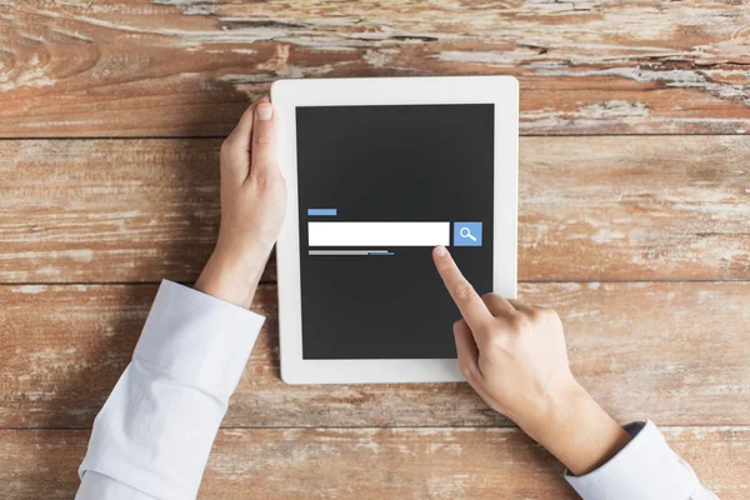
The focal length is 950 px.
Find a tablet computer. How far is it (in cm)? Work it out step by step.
Position in the image: (391, 219)
Edges: (344, 381), (431, 79)
Size in the image = sqrt((431 - 344)^2 + (381 - 79)^2) = 314 px
Physical size: about 24.9 cm
Depth = focal length * physical size / size in the image = 950 * 24.9 / 314 = 75.3 cm
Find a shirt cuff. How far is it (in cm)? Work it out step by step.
Position in the image: (198, 338)
Edges: (148, 318), (249, 356)
Size in the image = sqrt((249 - 148)^2 + (356 - 318)^2) = 108 px
Physical size: about 8.4 cm
Depth = focal length * physical size / size in the image = 950 * 8.4 / 108 = 73.9 cm
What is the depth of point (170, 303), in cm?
74.5
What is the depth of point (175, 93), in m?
0.768
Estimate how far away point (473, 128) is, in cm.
74.5
